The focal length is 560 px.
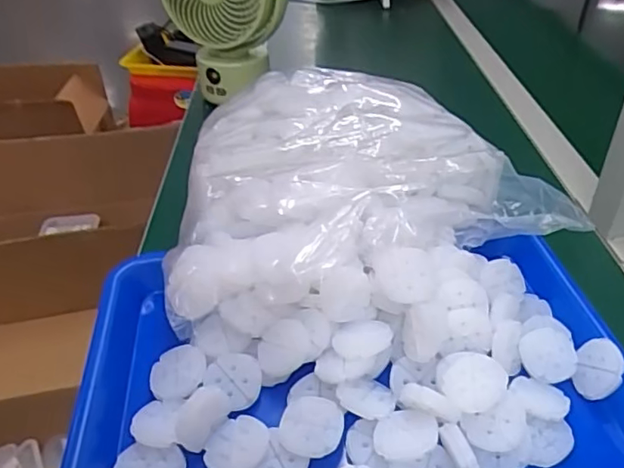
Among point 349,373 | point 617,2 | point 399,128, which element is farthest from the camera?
point 617,2

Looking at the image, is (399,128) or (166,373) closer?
(166,373)

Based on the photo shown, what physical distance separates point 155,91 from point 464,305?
1098 mm

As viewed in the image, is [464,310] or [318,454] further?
[464,310]

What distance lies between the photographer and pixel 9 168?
1.17 m

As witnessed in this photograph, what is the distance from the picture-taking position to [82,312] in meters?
0.96

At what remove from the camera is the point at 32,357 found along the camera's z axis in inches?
39.53

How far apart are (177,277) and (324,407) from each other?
129 millimetres

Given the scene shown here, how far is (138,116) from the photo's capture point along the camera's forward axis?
138.9 cm

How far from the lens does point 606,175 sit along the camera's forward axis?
1.556 ft

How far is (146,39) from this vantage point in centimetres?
130.7

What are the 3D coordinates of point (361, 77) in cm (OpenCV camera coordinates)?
(5.2, -16.1, 58.5)

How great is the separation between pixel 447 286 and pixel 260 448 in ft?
0.50

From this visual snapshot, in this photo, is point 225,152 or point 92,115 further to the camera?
point 92,115

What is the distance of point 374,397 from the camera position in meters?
0.33

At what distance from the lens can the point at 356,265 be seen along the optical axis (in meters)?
0.36

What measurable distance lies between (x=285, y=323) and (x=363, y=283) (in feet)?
0.19

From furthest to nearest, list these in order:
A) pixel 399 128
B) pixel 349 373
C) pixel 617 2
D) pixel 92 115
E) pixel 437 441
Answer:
pixel 617 2
pixel 92 115
pixel 399 128
pixel 349 373
pixel 437 441

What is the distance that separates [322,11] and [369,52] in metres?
0.19

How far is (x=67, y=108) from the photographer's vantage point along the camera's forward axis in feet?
4.05

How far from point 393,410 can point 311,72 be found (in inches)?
15.41

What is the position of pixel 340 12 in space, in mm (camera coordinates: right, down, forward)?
(55, -398, 1033)

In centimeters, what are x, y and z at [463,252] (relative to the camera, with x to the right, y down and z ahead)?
(10.9, 1.3, 39.2)
